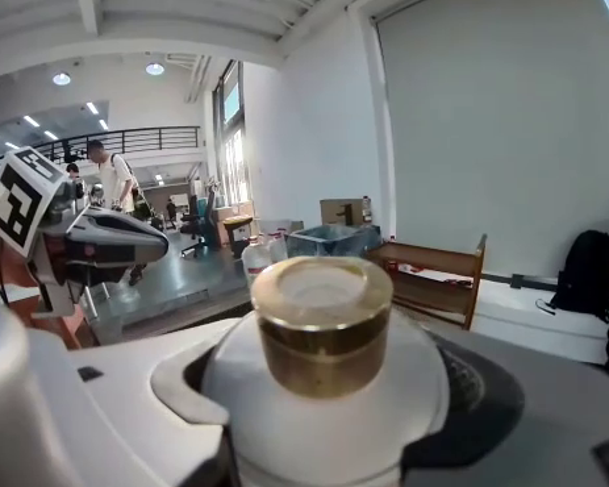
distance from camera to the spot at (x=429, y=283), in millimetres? 1204 millimetres.
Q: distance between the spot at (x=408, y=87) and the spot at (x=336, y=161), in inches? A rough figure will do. 34 inches.
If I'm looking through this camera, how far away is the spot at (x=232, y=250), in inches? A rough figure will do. 131 inches.
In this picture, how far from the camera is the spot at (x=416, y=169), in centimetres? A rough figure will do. 127 centimetres.
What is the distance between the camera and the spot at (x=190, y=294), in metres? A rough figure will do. 1.93 metres.
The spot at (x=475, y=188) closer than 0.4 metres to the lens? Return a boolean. False
